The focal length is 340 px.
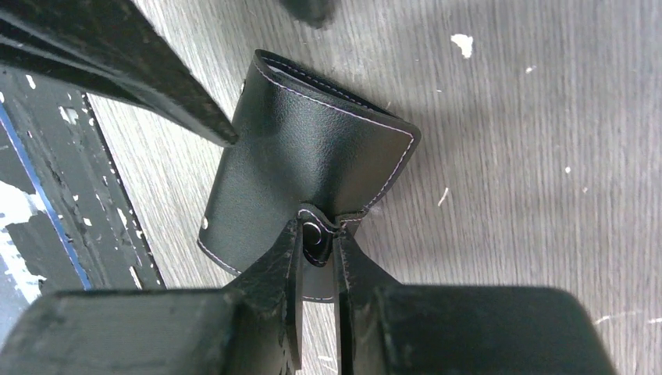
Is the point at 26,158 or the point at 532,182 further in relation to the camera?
the point at 26,158

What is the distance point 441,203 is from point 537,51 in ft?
0.23

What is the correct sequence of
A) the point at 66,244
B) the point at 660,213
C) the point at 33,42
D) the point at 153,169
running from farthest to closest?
1. the point at 66,244
2. the point at 153,169
3. the point at 660,213
4. the point at 33,42

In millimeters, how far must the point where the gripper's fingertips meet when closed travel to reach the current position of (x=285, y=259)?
50

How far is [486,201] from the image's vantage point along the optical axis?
15.2cm

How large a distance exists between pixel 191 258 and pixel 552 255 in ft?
0.63

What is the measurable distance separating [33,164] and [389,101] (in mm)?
218

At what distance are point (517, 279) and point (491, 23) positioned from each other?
0.376ft

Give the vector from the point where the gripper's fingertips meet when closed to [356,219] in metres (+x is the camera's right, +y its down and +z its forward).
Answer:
(0.015, -0.007, -0.009)

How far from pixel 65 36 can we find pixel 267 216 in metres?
0.10

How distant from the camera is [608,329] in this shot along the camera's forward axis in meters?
0.16

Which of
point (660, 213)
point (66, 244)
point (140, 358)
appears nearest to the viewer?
point (140, 358)

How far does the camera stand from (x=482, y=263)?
6.37 inches

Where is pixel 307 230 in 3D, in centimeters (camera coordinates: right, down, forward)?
(-0.7, 1.5, 13.4)

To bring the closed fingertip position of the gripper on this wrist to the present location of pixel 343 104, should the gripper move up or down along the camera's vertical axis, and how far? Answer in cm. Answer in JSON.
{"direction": "up", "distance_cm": 4.8}

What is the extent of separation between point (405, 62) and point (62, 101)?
0.615 ft

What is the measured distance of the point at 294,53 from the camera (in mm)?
150

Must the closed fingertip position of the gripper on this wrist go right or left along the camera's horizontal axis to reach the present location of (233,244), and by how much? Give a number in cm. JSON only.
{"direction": "left", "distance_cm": 4.1}

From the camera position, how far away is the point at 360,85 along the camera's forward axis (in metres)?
0.15

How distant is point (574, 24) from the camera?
123mm

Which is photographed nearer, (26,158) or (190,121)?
(190,121)

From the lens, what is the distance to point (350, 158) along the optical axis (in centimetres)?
12.5

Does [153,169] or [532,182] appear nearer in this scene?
[532,182]

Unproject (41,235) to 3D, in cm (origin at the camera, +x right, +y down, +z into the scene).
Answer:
(-19.2, 2.9, 22.5)

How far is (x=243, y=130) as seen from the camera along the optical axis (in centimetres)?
13.5

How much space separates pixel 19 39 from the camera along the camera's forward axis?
0.250 feet

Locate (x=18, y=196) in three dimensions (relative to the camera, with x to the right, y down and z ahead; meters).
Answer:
(-0.200, 0.003, 0.216)
